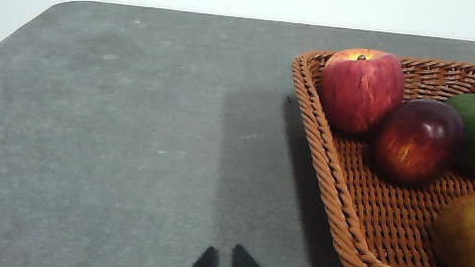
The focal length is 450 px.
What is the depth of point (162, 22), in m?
0.664
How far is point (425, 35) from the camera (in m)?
0.722
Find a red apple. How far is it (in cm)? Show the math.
Pixel: (362, 79)
Edges: (361, 49), (361, 134)
Span in the image = 134 - 49 = 85 px
True span ~ 7.2 cm
Distance from the camera = focal length * true span / span in the image = 450 * 7.2 / 85 = 38.1 cm
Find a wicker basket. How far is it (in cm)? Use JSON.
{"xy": [380, 220], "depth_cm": 31.2}
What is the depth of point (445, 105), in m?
0.333
